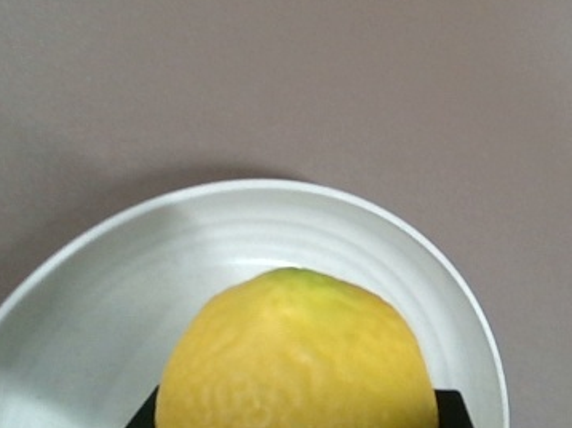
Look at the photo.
- Let me know the depth of point <157, 152>. No need to be exact.
- approximately 22 cm
- Please report the distance between the lens and point <424, 99>. No need to be exact.
- approximately 25 cm
- More than 10 cm between the camera and point <548, 414>?
- yes
- What's the range from the camera to point <425, 186>? No need to be exact.
- approximately 25 cm
- In this picture, how far from the camera is point <534, 257>? No need to be exact.
- approximately 27 cm
- Between point <171, 417> and point <95, 74>, what's closest to the camera?
- point <171, 417>
- What distance is there between point <534, 257> and point <157, 152>? No need to be exact.
- approximately 17 cm
